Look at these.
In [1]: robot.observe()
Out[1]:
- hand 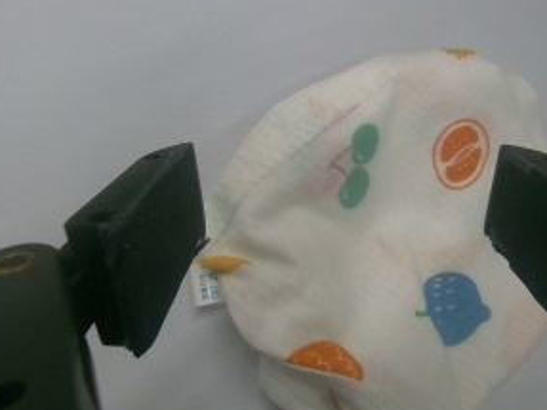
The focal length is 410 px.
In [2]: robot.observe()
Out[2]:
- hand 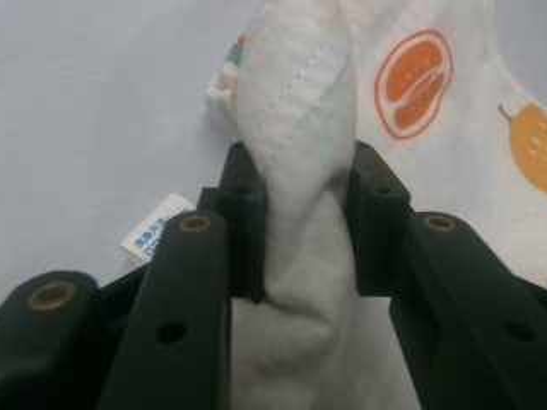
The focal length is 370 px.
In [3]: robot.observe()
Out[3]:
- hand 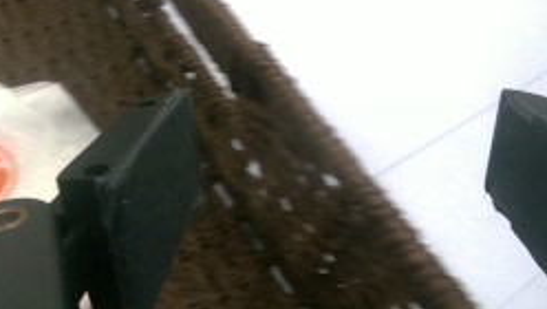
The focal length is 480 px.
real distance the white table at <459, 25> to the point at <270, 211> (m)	0.21
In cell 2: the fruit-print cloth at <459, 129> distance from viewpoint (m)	0.11
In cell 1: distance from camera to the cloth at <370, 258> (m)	0.15
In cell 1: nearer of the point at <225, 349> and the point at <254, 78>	point at <225, 349>
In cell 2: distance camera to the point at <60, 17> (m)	0.11
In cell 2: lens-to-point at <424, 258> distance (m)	0.07
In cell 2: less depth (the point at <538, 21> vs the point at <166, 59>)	point at <166, 59>
